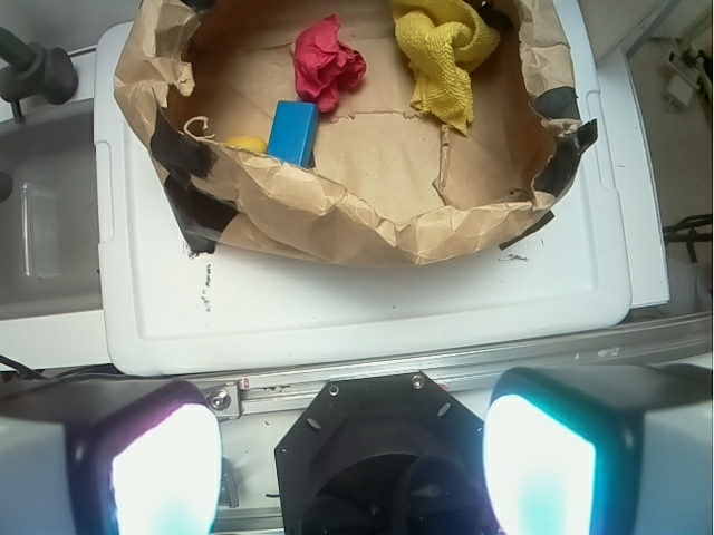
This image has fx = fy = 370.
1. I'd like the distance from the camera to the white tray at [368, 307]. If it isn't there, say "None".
28.0 centimetres.
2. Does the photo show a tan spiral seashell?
No.
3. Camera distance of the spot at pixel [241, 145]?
26.7 centimetres.
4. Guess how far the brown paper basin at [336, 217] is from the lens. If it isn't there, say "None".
17.1 centimetres.
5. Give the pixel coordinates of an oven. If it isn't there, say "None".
None
